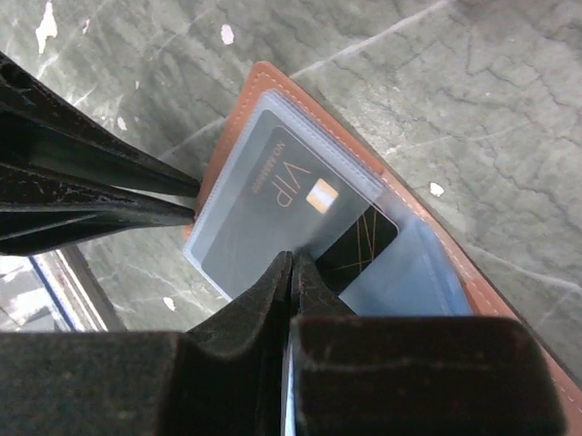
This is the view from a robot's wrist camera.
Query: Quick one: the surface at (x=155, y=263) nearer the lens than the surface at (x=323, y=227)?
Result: No
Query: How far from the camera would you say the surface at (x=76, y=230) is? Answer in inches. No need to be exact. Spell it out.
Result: Seven inches
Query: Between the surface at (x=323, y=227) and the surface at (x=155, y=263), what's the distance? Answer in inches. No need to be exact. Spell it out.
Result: Five inches
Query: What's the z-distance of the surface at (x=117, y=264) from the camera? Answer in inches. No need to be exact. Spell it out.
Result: Eleven inches
